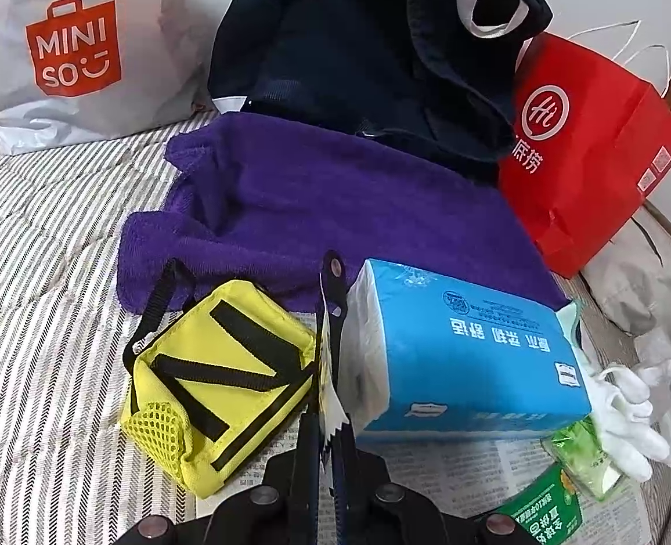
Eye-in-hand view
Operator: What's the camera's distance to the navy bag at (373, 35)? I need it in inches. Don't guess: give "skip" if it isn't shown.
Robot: 14 inches.
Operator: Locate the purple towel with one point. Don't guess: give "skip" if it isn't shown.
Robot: (328, 207)
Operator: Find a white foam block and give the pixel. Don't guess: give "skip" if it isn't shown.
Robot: skip
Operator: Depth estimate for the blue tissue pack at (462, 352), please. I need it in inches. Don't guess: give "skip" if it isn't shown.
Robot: 6 inches.
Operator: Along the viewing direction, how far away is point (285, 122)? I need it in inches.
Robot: 13 inches.
